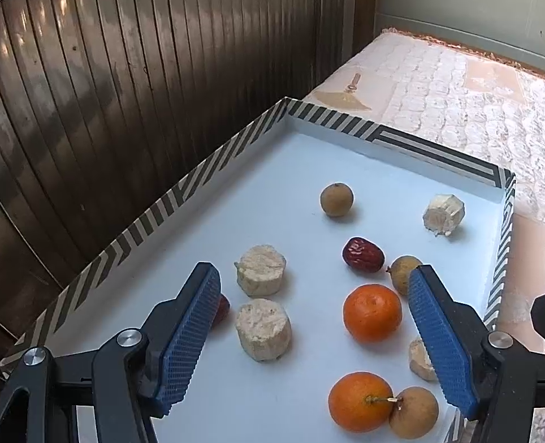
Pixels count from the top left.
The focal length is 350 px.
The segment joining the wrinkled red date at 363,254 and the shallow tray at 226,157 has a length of 135 millimetres.
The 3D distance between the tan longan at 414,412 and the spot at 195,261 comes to 169 millimetres.
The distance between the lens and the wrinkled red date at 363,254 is 217 millimetres.
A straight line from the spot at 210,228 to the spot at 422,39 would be 548 millimetres long.
